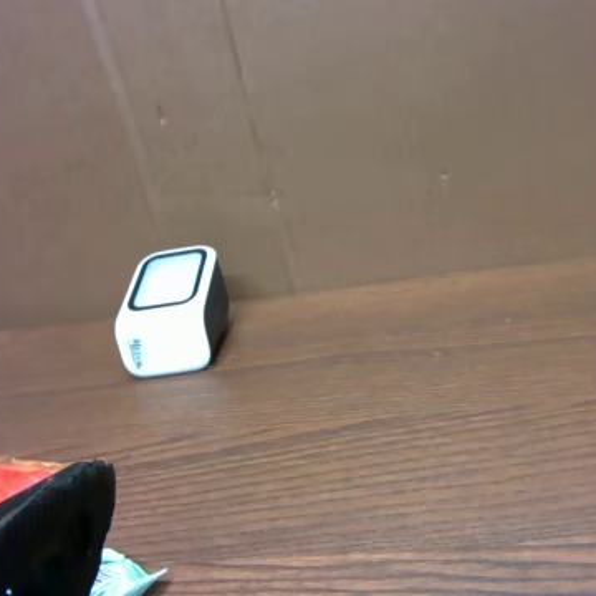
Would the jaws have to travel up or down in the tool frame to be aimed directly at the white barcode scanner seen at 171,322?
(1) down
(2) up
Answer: 1
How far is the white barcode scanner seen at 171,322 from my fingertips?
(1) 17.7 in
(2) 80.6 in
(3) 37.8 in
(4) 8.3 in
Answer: 1
